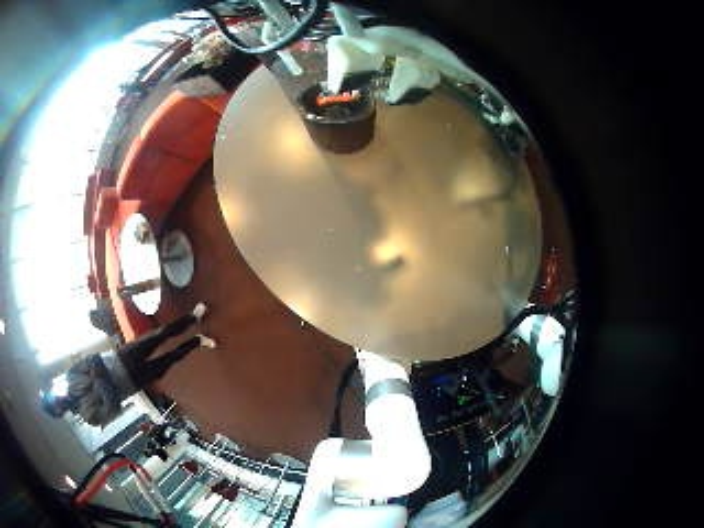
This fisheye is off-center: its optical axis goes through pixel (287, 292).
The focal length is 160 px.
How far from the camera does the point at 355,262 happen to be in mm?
270

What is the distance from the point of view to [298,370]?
4.499ft

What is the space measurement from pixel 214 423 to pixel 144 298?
271.8 centimetres

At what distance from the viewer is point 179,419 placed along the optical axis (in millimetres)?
3185

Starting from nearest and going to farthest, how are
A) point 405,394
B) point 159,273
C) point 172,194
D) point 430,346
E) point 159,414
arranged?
point 405,394
point 430,346
point 159,273
point 172,194
point 159,414

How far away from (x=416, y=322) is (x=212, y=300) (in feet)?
5.150

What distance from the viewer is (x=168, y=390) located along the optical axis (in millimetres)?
2832

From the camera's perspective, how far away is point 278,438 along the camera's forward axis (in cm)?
183.7

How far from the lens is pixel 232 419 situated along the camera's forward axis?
6.831 feet

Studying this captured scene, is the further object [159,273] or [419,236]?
[159,273]

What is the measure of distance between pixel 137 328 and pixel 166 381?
1.802m

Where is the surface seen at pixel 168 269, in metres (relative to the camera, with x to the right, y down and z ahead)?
(-1.295, -0.261, 1.570)

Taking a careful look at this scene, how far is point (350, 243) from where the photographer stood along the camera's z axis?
263mm

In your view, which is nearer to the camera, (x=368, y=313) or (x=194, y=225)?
(x=368, y=313)

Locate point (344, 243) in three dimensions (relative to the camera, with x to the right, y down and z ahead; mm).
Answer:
(100, -86, 267)

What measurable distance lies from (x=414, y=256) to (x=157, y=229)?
7.031ft

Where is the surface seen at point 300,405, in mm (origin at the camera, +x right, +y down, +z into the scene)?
(149, 1165, 1488)

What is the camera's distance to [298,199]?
0.274 metres

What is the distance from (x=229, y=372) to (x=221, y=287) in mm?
1012

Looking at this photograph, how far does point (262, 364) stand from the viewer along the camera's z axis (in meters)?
1.491

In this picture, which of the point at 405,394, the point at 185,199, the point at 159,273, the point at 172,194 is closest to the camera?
the point at 405,394

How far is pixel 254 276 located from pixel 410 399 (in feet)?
3.975
